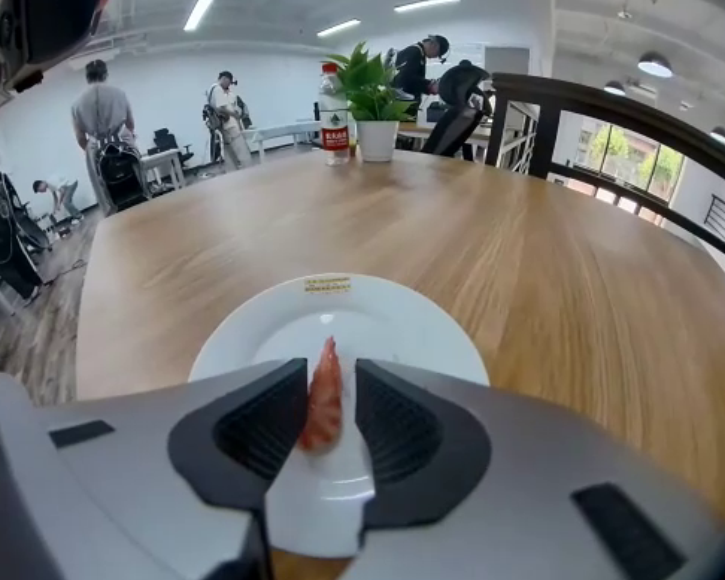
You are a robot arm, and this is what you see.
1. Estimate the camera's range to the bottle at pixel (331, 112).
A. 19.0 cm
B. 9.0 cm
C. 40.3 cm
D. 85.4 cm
C
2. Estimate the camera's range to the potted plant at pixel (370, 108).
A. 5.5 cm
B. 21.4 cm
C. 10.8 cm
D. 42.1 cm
D
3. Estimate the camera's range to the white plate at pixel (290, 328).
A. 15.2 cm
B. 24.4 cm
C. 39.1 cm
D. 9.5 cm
A
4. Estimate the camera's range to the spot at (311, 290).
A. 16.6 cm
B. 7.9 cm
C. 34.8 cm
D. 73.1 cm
A
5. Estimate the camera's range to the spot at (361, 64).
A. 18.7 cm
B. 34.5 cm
B
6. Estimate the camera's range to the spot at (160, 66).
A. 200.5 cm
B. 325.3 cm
A
